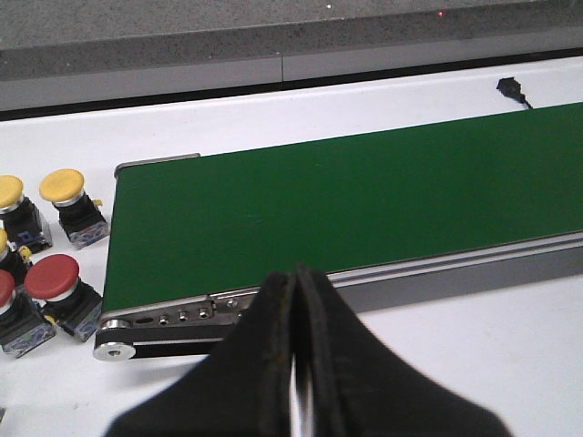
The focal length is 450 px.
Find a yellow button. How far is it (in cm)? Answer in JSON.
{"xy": [61, 186], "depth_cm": 39.9}
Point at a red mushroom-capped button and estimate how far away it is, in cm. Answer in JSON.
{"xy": [53, 275], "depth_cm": 33.7}
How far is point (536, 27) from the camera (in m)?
0.607
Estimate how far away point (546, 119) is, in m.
0.454
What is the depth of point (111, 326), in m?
0.314
